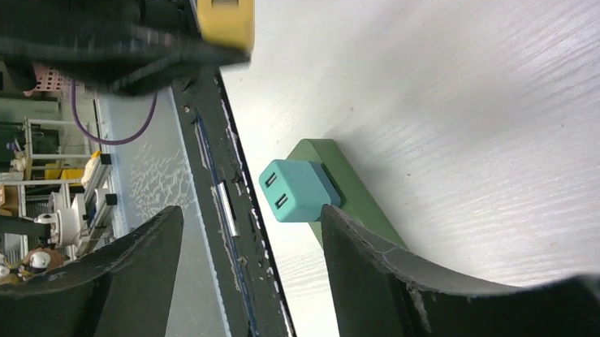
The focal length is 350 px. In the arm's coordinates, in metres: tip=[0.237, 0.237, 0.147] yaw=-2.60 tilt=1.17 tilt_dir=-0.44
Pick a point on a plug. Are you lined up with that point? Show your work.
Plug: pixel (297, 187)
Spot straight below the gripper: (420, 194)
Offset right in the image ≈ -0.047 m
Offset up in the image ≈ 0.005 m
Image right, in the arm's axes = (cos(yaw), sin(yaw)) = (cos(-2.60), sin(-2.60)) = (-0.857, -0.516)
Image up, in the arm's axes = (-sin(yaw), cos(yaw)) = (0.516, -0.857)
Move = offset right × image right + offset up × image up = -0.047 × (-0.857, -0.516) + 0.005 × (0.516, -0.857) = (0.043, 0.020) m
Goal = tip + move = (0.237, 0.237) + (0.043, 0.020) = (0.280, 0.257) m
Length of the move = √(0.043² + 0.020²) = 0.047 m
Lined up (within 0.02 m)? 0.047 ≥ 0.02, so no
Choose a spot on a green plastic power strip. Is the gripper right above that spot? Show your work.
Green plastic power strip: pixel (319, 150)
Spot straight below the gripper: (420, 194)
Offset right in the image ≈ -0.069 m
Offset up in the image ≈ 0.031 m
Image right, in the arm's axes = (cos(yaw), sin(yaw)) = (cos(-2.60), sin(-2.60)) = (-0.857, -0.516)
Image up, in the arm's axes = (-sin(yaw), cos(yaw)) = (0.516, -0.857)
Move = offset right × image right + offset up × image up = -0.069 × (-0.857, -0.516) + 0.031 × (0.516, -0.857) = (0.075, 0.009) m
Goal = tip + move = (0.237, 0.237) + (0.075, 0.009) = (0.312, 0.246) m
Length of the move = √(0.075² + 0.009²) = 0.076 m
Lined up (within 0.02 m)? 0.076 ≥ 0.02, so no
